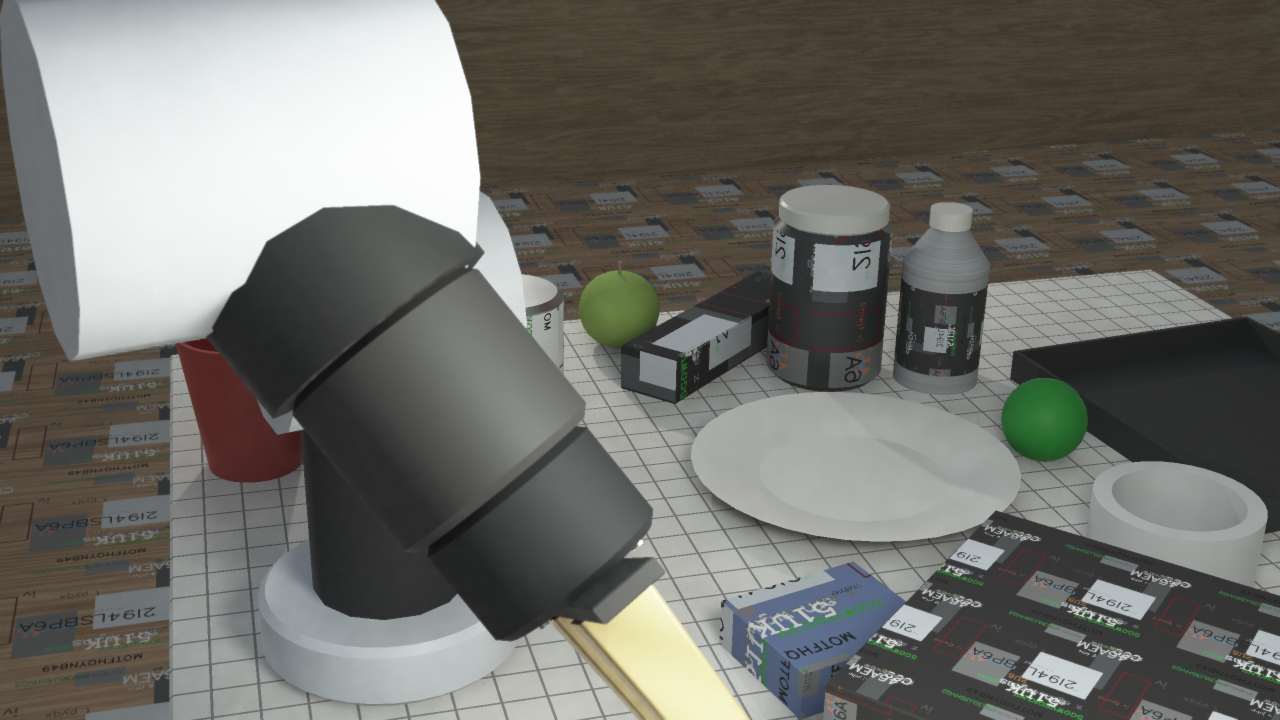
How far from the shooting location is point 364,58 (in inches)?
17.39

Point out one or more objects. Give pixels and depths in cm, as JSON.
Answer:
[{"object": "plate", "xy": [855, 466], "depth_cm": 102.8}, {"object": "box", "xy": [805, 630], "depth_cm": 80.1}]

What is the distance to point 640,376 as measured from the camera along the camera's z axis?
113.3 centimetres

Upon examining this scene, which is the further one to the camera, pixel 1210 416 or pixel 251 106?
pixel 1210 416

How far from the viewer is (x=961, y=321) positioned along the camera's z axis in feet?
3.690

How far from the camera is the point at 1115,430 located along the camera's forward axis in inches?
41.83

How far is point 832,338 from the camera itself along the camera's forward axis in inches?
44.29

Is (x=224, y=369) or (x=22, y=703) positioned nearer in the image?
(x=224, y=369)

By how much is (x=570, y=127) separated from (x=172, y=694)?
379.0 cm

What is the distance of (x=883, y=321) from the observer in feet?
3.766

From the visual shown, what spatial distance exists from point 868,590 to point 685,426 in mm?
279

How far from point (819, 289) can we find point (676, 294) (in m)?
2.587

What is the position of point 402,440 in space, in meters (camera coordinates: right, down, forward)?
(-0.068, 0.023, 0.442)

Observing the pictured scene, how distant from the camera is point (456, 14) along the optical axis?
4259 mm

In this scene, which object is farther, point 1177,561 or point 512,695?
point 1177,561

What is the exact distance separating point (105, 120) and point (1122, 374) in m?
0.930

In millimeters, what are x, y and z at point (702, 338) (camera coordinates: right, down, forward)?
(47, -16, 1147)

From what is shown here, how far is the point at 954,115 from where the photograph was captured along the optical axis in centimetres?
484.7
